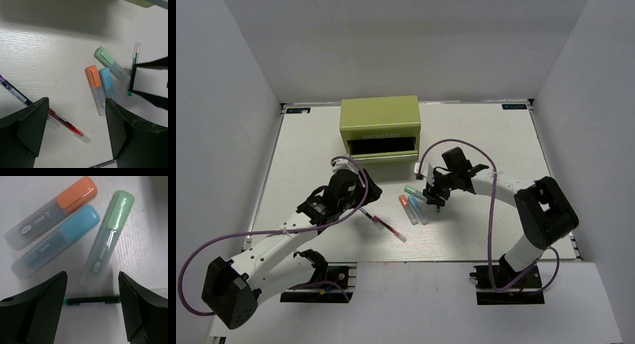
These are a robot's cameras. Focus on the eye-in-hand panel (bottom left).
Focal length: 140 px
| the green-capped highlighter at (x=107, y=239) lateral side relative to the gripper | Right. |
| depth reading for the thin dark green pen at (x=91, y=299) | 17.9 cm. |
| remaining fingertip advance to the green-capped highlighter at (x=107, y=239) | 3.7 cm. |
